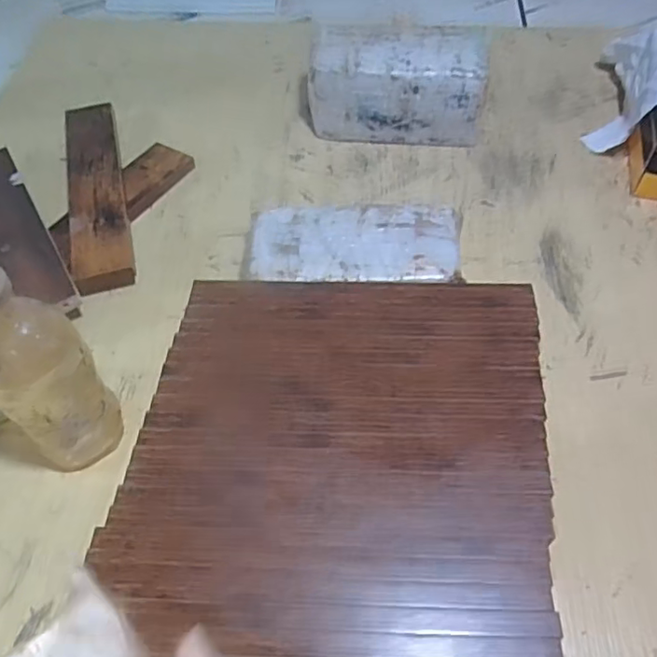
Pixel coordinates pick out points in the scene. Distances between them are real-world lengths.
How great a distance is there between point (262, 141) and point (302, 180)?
0.092 metres

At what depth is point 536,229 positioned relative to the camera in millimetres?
668

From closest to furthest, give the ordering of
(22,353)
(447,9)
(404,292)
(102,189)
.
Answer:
(22,353), (404,292), (102,189), (447,9)

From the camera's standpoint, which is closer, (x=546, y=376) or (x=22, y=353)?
(x=22, y=353)

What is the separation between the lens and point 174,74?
87.8 cm

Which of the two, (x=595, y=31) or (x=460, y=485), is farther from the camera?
(x=595, y=31)

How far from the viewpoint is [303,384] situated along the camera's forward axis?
474mm

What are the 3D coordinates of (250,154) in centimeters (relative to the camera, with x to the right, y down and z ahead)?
(-9.9, -22.1, 75.0)

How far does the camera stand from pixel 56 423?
0.439 m

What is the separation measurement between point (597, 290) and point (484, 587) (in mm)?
363

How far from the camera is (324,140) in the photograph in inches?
30.21

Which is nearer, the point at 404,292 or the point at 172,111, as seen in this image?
the point at 404,292

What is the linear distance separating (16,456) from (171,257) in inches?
10.05

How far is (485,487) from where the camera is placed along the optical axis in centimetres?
42.2

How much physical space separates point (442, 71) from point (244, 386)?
452 mm

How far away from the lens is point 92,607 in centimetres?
37.1

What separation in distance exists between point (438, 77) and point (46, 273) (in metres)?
0.484

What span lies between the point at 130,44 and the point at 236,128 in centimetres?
28.1

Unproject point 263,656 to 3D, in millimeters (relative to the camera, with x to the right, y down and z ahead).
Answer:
(-40, 202, 363)

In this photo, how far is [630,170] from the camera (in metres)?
0.733

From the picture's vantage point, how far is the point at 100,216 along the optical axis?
0.644m

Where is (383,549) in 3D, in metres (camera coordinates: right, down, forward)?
(0.037, 0.149, 0.399)

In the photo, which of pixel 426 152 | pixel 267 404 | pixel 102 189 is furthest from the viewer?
pixel 426 152
